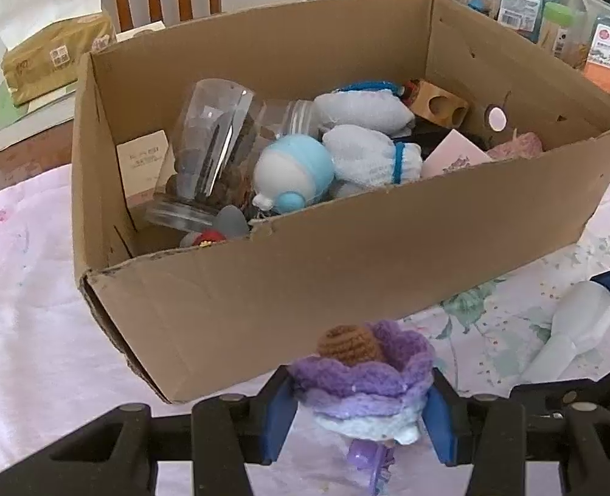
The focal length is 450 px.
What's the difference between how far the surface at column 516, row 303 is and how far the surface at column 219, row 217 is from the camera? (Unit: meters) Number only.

0.045

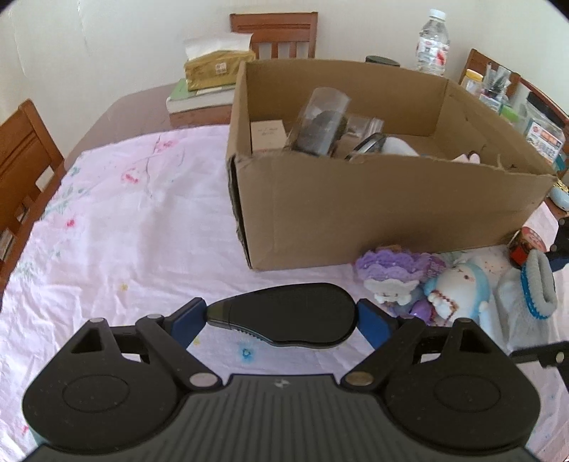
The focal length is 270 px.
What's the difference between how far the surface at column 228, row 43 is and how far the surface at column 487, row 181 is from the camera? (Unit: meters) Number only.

0.257

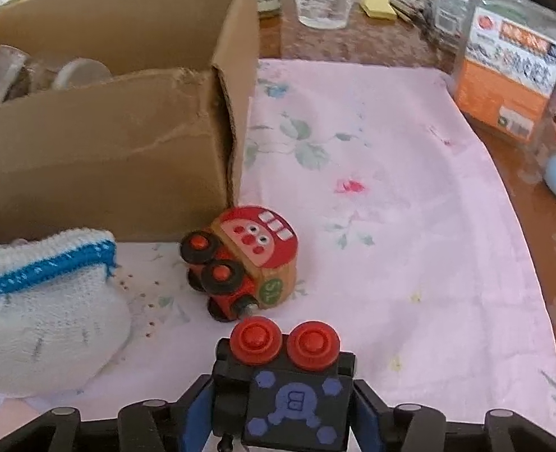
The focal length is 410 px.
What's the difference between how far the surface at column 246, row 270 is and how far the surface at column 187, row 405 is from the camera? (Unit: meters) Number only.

0.088

